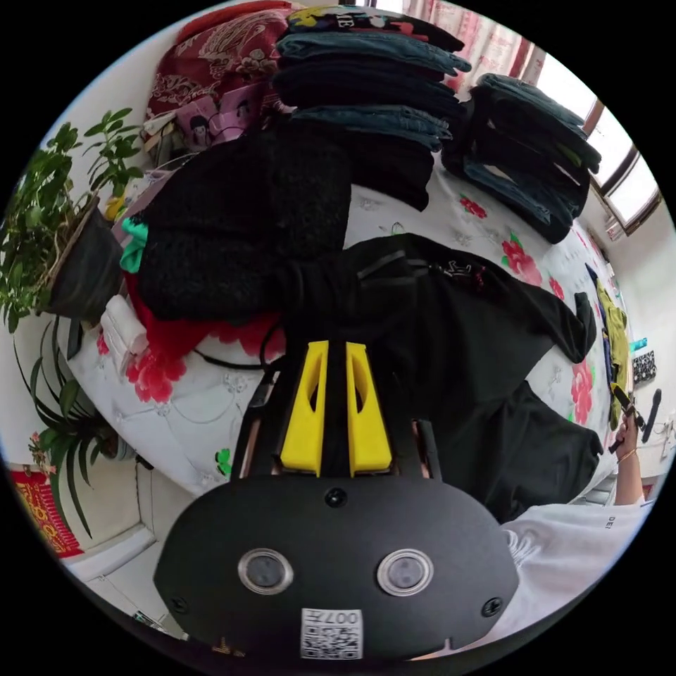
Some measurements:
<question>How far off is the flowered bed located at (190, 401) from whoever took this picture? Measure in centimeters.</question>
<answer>Roughly 21.6 cm.</answer>
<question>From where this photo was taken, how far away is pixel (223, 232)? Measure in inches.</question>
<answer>Roughly 6.6 in.</answer>
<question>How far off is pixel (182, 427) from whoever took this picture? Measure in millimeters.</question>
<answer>Roughly 204 mm.</answer>
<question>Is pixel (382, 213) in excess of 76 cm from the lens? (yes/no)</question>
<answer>No.</answer>
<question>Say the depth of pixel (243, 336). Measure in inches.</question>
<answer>Roughly 9.7 in.</answer>
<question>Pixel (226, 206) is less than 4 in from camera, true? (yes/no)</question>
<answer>No.</answer>
